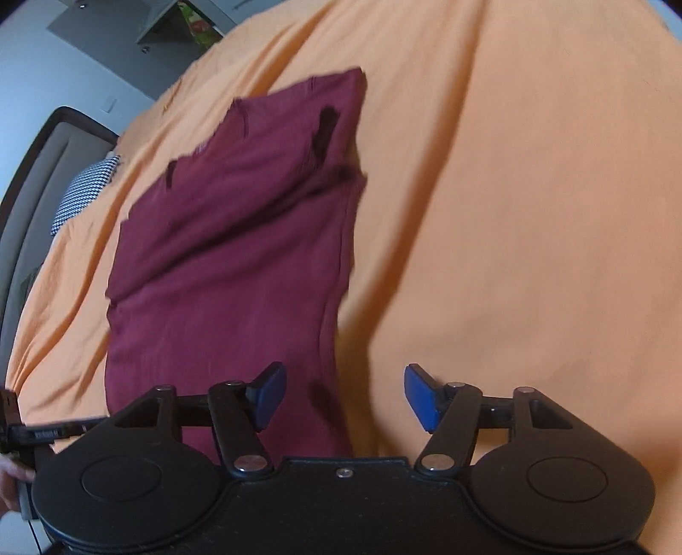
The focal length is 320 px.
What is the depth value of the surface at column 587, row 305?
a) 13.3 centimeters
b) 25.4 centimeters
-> a)
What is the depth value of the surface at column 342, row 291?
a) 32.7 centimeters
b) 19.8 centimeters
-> b)
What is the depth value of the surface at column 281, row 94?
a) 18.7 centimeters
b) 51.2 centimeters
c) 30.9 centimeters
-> c)
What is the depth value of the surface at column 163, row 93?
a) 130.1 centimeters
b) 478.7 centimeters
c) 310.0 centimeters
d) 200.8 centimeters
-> d)
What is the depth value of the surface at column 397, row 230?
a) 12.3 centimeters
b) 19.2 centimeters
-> b)
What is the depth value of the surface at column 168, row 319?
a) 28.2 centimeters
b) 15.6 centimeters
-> a)
